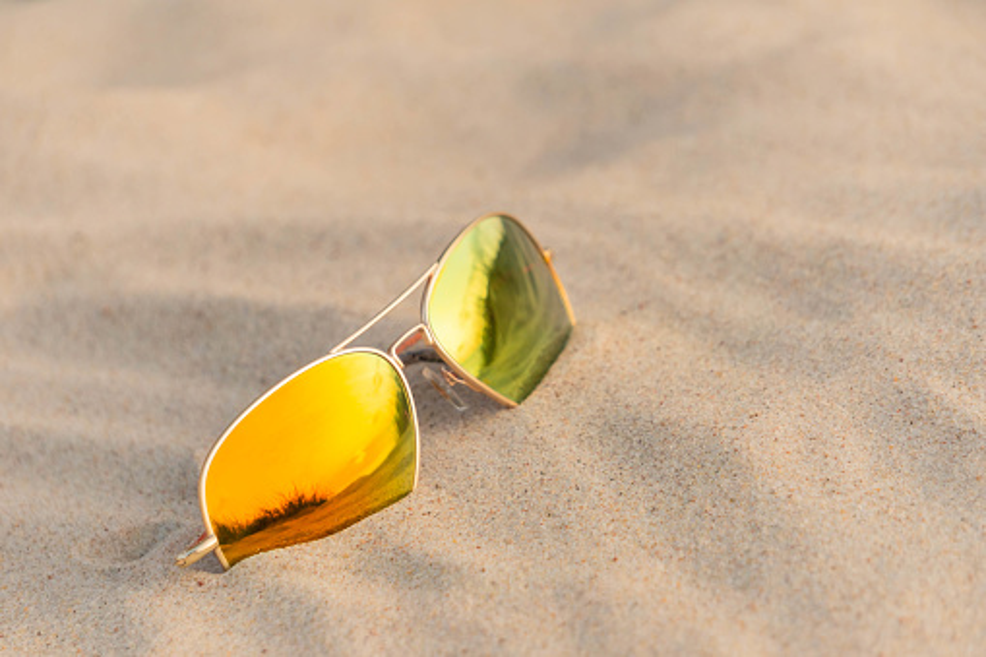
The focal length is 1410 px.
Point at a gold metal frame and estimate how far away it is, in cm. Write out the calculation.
Position in the image: (390, 357)
Opposite edges: (177, 559), (537, 241)
Apparent size = √((537 − 177)² + (559 − 241)²) = 480 px
Actual size ≈ 14.1 cm
Distance from the camera = focal length × actual size / apparent size = 1410 × 14.1 / 480 = 41.4 cm
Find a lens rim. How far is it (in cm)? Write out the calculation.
Position in the image: (270, 392)
Opposite edges: (200, 491), (403, 369)
Apparent size = √((403 − 200)² + (491 − 369)²) = 237 px
Actual size ≈ 6.0 cm
Distance from the camera = focal length × actual size / apparent size = 1410 × 6.0 / 237 = 35.7 cm
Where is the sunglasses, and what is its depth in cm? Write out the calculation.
Position in the image: (370, 398)
Opposite edges: (181, 564), (549, 262)
Apparent size = √((549 − 181)² + (564 − 262)²) = 476 px
Actual size ≈ 13.2 cm
Distance from the camera = focal length × actual size / apparent size = 1410 × 13.2 / 476 = 39.1 cm
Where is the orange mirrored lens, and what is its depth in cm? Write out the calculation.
Position in the image: (312, 456)
Opposite edges: (214, 531), (403, 386)
Apparent size = √((403 − 214)² + (531 − 386)²) = 238 px
Actual size ≈ 6.4 cm
Distance from the camera = focal length × actual size / apparent size = 1410 × 6.4 / 238 = 37.9 cm
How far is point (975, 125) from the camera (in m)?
0.503
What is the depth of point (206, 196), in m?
0.516
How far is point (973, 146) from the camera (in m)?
0.489
